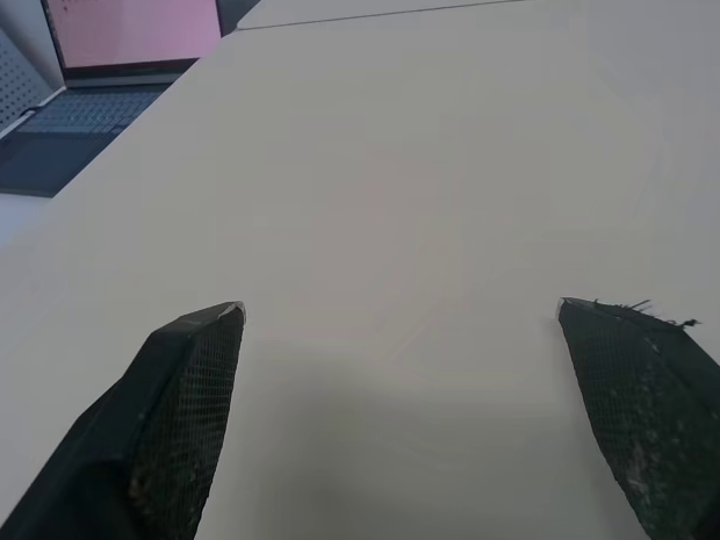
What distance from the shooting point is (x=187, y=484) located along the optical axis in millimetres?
69

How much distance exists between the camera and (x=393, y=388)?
4.30 inches

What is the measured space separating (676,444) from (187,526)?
7.2cm

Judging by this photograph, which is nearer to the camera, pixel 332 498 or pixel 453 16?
pixel 332 498

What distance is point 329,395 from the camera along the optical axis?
0.357 feet

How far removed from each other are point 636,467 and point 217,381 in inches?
2.78

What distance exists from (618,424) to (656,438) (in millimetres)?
10

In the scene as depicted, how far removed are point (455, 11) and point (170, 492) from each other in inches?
11.91

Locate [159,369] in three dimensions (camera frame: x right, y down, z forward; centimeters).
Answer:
(-2.9, 1.4, 6.6)

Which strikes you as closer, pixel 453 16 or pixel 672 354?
pixel 672 354

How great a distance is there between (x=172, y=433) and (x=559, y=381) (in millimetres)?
77

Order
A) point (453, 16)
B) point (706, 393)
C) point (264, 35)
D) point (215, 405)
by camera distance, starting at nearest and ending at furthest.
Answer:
1. point (706, 393)
2. point (215, 405)
3. point (453, 16)
4. point (264, 35)

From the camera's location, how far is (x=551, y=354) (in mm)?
105

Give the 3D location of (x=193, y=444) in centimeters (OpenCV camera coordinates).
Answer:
(-2.6, 2.7, 7.1)

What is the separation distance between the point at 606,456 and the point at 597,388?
0.012 m

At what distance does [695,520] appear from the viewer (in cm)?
5.9

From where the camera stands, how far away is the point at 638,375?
0.235ft

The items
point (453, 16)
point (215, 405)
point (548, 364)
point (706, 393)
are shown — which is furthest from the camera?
point (453, 16)

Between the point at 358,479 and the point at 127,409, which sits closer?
the point at 127,409

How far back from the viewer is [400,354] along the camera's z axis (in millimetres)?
116

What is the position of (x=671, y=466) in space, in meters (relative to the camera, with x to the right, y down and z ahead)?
(0.043, 0.027, 0.062)

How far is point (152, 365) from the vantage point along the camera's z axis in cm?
6.7

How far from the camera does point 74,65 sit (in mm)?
765
